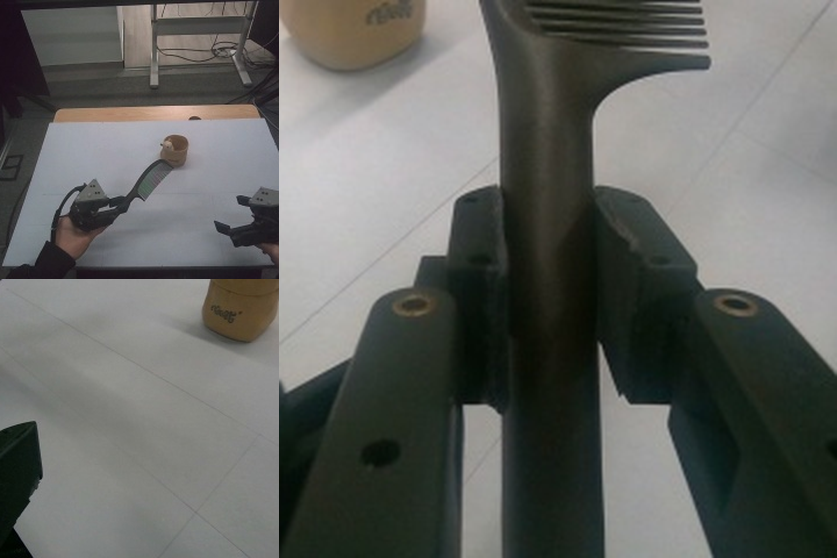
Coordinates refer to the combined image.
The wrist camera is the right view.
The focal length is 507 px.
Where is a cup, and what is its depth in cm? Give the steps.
Position in the image: (352, 31)
Opposite edges: (289, 36), (419, 36)
Apparent size = 419 − 289 = 130 px
Real size ≈ 7.4 cm
Distance from the camera = focal length × real size / apparent size = 507 × 7.4 / 130 = 28.9 cm
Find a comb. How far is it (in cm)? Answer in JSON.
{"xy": [549, 233], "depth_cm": 9.3}
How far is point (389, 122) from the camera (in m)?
0.280
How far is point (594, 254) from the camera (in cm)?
9.6
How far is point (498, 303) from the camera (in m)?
0.082
